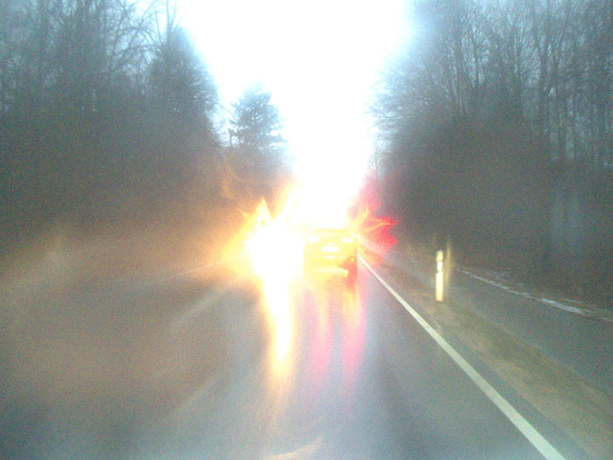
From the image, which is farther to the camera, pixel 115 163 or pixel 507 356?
pixel 115 163

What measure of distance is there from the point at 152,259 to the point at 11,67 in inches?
757

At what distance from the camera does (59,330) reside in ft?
49.2

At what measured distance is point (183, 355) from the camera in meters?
8.12

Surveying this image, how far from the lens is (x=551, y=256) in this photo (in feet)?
97.4

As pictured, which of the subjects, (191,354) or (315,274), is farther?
(315,274)

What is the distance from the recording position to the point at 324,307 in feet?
68.2

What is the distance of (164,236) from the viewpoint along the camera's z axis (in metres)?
55.2

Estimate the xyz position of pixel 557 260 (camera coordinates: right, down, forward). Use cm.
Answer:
(1007, 117, 2696)

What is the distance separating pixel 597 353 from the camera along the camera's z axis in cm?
894

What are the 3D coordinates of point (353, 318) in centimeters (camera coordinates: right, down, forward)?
(144, 258, 2082)

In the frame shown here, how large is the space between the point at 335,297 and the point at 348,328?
3.27 ft

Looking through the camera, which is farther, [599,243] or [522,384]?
[599,243]

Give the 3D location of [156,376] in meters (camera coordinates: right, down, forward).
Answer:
(-1.55, 1.44, 7.16)

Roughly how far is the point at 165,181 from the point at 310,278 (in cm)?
3713

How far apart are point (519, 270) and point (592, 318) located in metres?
20.5

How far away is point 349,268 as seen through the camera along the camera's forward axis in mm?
20903

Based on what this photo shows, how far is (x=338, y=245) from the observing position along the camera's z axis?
820 inches

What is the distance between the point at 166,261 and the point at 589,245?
25.5m

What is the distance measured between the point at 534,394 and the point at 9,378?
200 inches

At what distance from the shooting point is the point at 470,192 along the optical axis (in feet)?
174

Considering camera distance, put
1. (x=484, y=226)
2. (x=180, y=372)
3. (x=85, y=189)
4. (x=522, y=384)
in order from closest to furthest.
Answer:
(x=522, y=384) < (x=180, y=372) < (x=85, y=189) < (x=484, y=226)

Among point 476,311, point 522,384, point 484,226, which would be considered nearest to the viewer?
point 522,384
